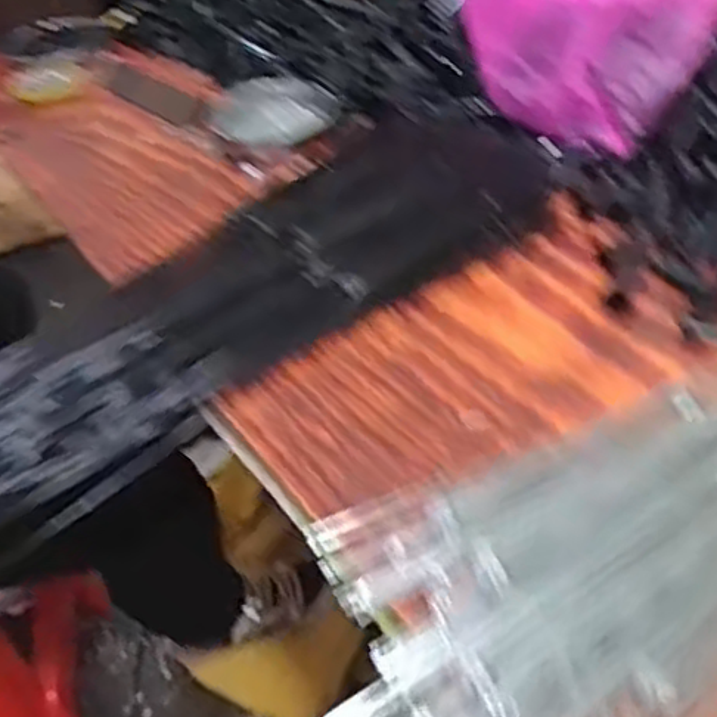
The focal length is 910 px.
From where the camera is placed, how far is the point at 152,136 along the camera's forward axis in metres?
1.004

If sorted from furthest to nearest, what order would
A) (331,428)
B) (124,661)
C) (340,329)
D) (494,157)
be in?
(124,661), (494,157), (340,329), (331,428)

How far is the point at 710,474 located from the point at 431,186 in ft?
1.184

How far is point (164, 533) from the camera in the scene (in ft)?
3.072

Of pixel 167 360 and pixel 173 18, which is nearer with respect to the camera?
pixel 167 360

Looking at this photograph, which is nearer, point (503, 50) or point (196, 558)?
point (503, 50)

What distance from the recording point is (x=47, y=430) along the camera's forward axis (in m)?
0.629

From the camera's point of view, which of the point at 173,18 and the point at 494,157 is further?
the point at 173,18

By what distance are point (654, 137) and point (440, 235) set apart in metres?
0.226

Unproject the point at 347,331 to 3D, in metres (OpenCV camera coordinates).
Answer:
(-0.008, -0.021, 0.696)

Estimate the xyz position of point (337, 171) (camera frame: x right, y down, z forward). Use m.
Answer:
(-0.021, -0.181, 0.872)

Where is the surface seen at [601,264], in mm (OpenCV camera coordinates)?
(194, -75, 713)

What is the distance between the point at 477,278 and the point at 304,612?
689 mm

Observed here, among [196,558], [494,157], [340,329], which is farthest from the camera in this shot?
[196,558]

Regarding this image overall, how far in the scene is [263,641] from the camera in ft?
4.134

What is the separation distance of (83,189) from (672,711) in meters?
0.802

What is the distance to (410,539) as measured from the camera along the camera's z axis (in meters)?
0.531

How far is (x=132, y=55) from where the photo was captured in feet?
3.833

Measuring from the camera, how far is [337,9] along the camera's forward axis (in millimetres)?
1060

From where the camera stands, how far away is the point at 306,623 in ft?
4.132

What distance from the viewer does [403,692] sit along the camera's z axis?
1.494 feet

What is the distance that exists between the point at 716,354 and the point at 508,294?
0.166 m

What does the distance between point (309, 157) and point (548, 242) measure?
0.279m
